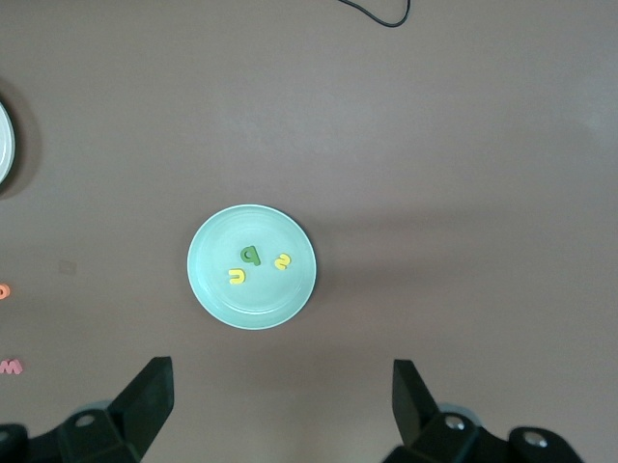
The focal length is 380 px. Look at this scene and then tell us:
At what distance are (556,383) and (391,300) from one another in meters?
0.308

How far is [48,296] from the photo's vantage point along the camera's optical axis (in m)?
0.621

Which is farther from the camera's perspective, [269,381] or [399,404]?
[269,381]

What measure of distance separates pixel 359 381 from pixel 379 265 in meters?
0.202

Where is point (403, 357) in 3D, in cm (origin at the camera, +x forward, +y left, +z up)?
(61.1, -15.0, -20.4)

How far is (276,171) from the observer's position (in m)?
0.569

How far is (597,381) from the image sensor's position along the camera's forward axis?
0.603 metres

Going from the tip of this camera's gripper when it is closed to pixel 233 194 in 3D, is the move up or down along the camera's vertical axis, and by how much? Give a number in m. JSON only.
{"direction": "up", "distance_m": 0.120}

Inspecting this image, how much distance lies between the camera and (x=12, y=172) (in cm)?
58.6

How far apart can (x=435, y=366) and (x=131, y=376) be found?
1.687ft

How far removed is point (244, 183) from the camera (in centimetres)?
57.4

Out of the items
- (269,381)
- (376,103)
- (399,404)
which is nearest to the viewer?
(399,404)

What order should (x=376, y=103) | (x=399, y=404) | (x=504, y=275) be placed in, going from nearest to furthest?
(x=399, y=404) < (x=376, y=103) < (x=504, y=275)

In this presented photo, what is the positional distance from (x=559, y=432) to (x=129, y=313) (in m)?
0.746

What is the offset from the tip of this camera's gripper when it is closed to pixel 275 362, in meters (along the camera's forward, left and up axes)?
(0.459, 0.049, -0.156)

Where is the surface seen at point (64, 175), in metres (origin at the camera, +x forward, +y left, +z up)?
(0.584, 0.390, 0.091)

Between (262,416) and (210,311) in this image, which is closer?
(210,311)

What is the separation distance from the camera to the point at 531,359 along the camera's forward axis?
602mm

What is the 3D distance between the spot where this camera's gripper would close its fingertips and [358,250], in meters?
0.430

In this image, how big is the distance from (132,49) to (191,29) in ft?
0.307

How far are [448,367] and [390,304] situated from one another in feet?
0.482

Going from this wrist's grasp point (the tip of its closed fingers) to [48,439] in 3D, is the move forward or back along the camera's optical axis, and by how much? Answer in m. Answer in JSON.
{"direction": "back", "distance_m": 0.058}

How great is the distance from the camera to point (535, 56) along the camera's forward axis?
0.526 meters

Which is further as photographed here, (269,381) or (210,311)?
(269,381)

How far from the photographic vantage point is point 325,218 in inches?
22.77

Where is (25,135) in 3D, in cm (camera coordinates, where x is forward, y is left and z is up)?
(57.5, 44.4, 15.2)

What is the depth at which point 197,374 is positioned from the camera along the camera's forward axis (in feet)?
2.078
